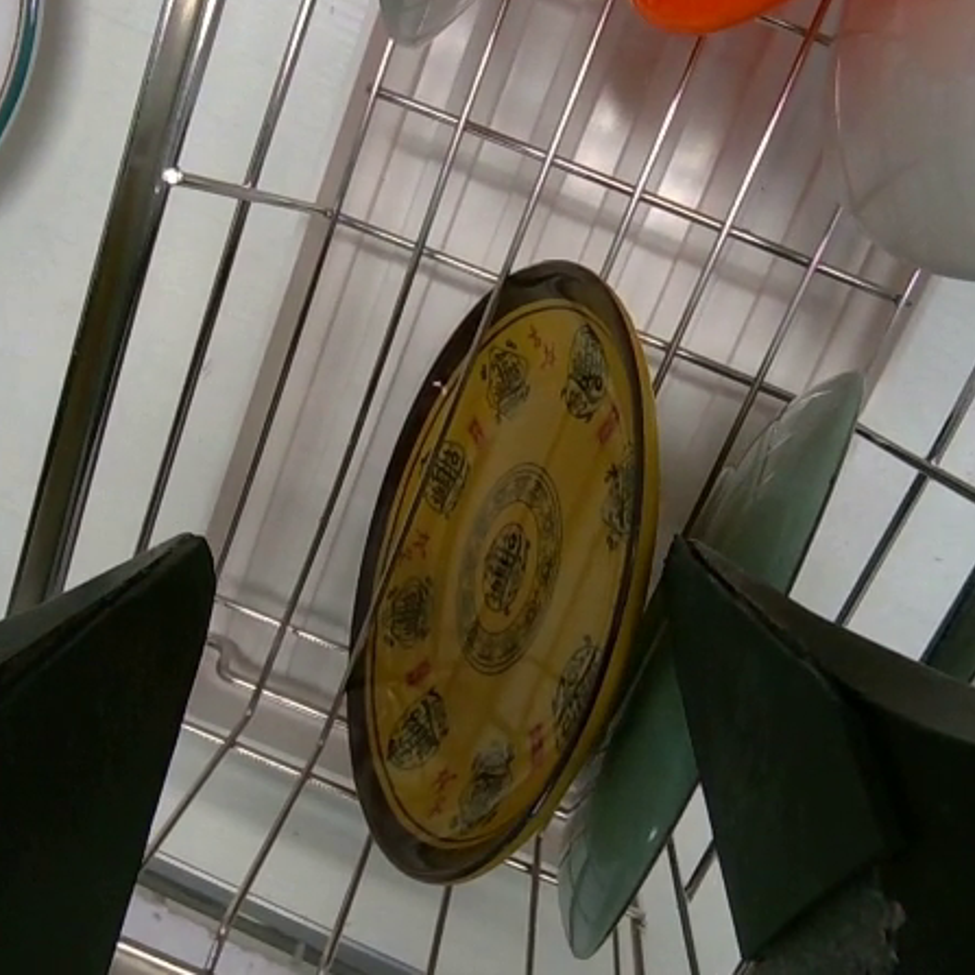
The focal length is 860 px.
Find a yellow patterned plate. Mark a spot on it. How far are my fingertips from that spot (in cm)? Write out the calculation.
Where the fingertips would meet: pixel (437, 559), depth ≈ 14.9 cm
Yellow patterned plate: pixel (485, 681), depth ≈ 21.4 cm
Forward = object depth − fingertip depth = 21.4 − 14.9 = 6.5 cm
Right of the fingertips ≈ 0.9 cm
Down from the fingertips ≈ 3.8 cm
Straight-line distance = √(forward² + right² + down²) = √(6.5² + 0.9² + 3.8²) = 7.6 cm
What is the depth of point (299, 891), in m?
0.356
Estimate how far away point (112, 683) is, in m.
0.109
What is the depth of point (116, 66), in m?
0.287
